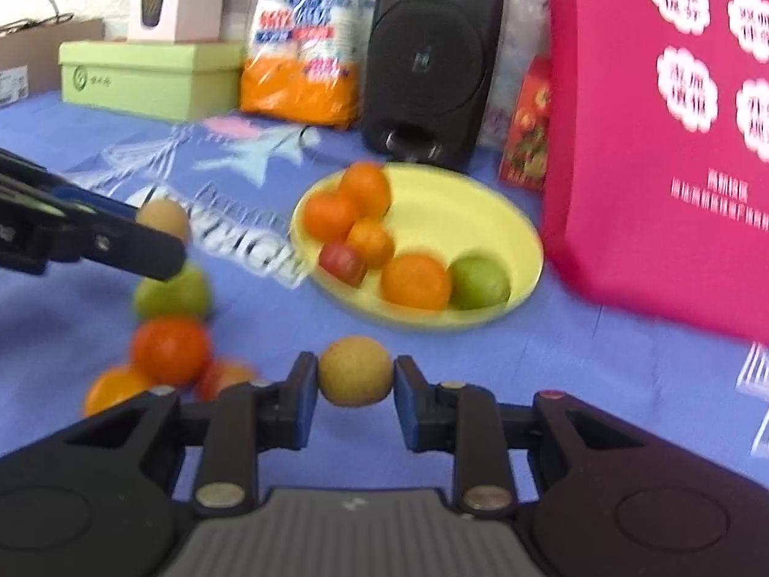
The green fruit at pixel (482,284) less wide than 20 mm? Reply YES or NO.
NO
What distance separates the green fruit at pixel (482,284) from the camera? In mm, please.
271 mm, roughly.
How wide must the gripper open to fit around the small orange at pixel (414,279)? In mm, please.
Roughly 43 mm.
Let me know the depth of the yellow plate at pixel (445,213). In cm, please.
It's roughly 38.7 cm from the lens.
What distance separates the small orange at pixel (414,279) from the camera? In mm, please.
Roughly 266 mm from the viewpoint.
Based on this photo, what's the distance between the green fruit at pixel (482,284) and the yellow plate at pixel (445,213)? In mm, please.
It comes to 129 mm.
